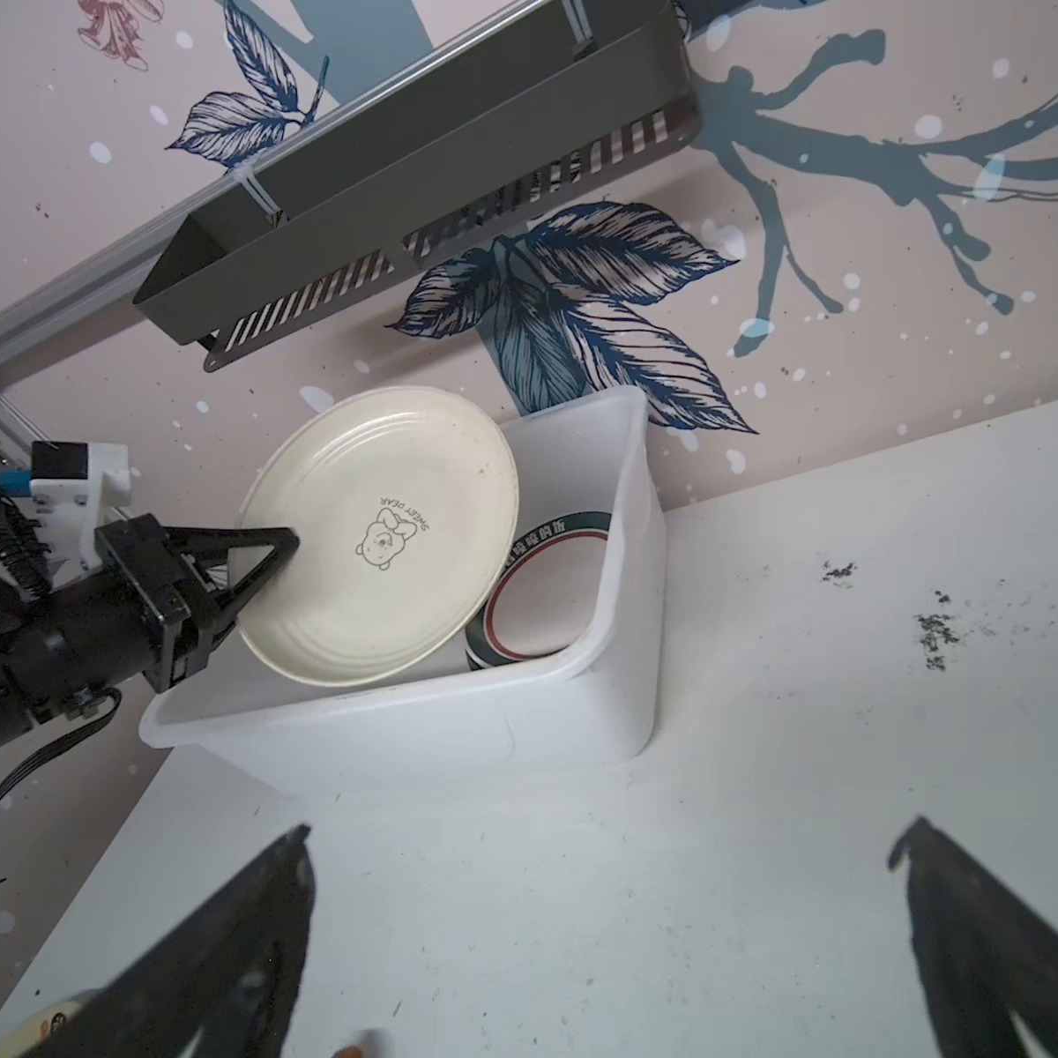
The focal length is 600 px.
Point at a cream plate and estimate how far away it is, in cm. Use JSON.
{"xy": [394, 487], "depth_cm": 43.2}
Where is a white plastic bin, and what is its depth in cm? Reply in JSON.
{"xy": [564, 711], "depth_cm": 38.7}
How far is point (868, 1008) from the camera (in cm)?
29.7
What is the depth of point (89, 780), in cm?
67.6
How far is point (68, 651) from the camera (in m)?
0.297
